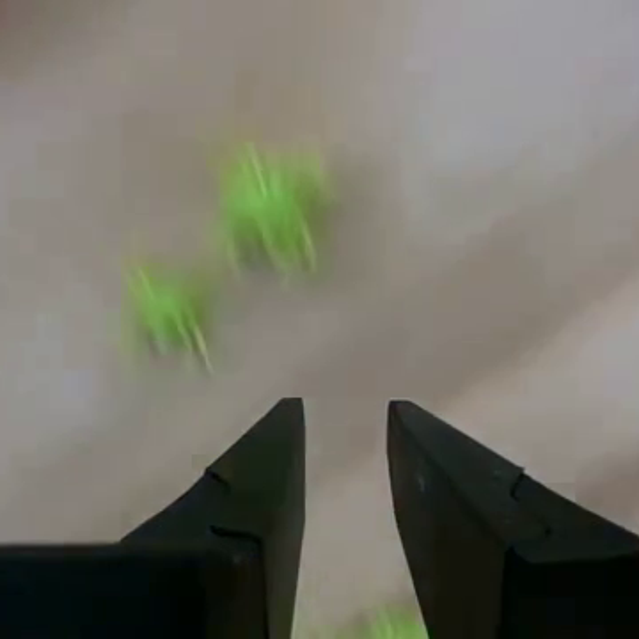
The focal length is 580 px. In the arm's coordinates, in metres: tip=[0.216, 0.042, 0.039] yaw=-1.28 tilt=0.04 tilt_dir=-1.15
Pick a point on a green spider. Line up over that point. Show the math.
Green spider: pixel (274, 185)
Going straight down, the gripper lands at: (327, 333)
Offset right in the picture ≈ -0.014 m
Offset up in the picture ≈ 0.040 m
Picture right, in the arm's axes = (cos(yaw), sin(yaw)) = (cos(-1.28), sin(-1.28)) = (0.287, -0.958)
Picture up, in the arm's axes = (-sin(yaw), cos(yaw)) = (0.958, 0.287)
Move = offset right × picture right + offset up × picture up = -0.014 × (0.287, -0.958) + 0.040 × (0.958, 0.287) = (0.034, 0.025) m
Goal = tip + move = (0.216, 0.042) + (0.034, 0.025) = (0.250, 0.067) m
Length of the move = √(0.034² + 0.025²) = 0.042 m
Lined up before the move (within 0.02 m)? 0.042 ≥ 0.02, so no
